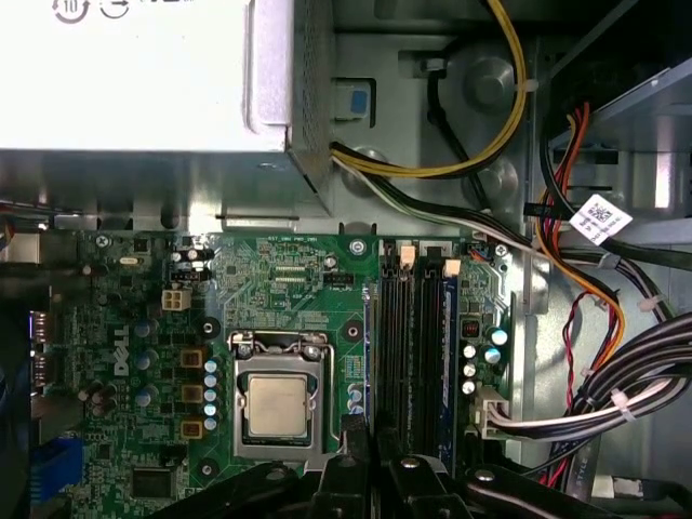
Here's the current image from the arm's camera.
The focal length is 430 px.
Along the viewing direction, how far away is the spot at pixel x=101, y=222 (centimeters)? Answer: Close to 22.9cm.
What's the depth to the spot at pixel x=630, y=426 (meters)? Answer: That's 0.231m.
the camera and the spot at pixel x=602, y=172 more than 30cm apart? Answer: no
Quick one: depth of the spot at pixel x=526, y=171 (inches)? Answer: The spot at pixel x=526, y=171 sits about 8.7in away.
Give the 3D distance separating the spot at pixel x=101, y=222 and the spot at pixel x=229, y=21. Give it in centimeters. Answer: That's roughly 18.9cm.
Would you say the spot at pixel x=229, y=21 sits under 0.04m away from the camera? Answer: no
